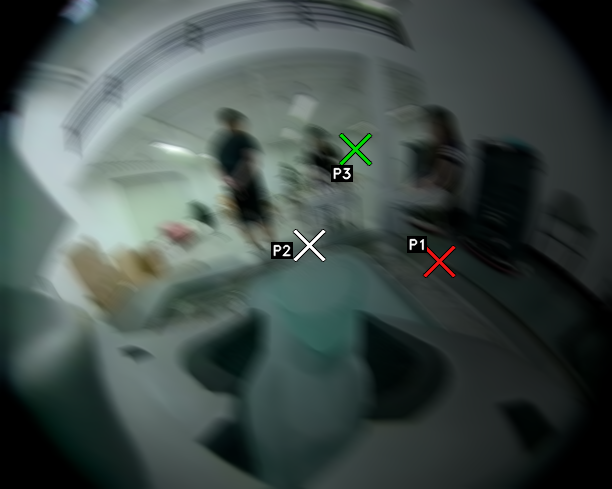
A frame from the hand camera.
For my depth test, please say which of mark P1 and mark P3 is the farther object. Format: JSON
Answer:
{"estimate": "mark P3"}
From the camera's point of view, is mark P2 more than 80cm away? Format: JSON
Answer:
{"estimate": true}
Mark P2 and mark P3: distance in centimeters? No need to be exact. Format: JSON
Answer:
{"estimate_cm": 609}
